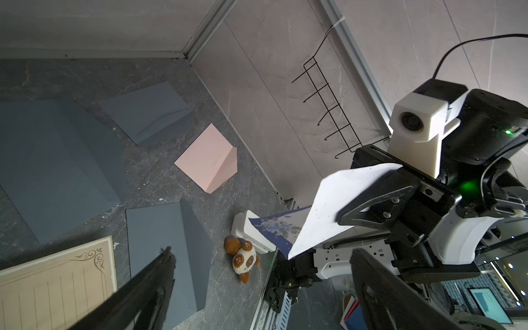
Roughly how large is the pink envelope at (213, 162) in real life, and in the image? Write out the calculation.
Real span: about 15.4 cm
Edge pixels: (192, 143), (229, 177)
Span in pixels = sqrt((229 - 192)^2 + (177 - 143)^2) = 50 px
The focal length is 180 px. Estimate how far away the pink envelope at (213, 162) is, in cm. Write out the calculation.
Distance from the camera = focal length * real span / span in pixels = 180 * 15.4 / 50 = 55.4 cm
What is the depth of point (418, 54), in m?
0.516
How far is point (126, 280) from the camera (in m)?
0.325
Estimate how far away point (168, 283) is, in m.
0.090
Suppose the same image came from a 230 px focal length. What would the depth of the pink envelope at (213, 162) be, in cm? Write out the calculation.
Distance from the camera = focal length * real span / span in pixels = 230 * 15.4 / 50 = 70.8 cm
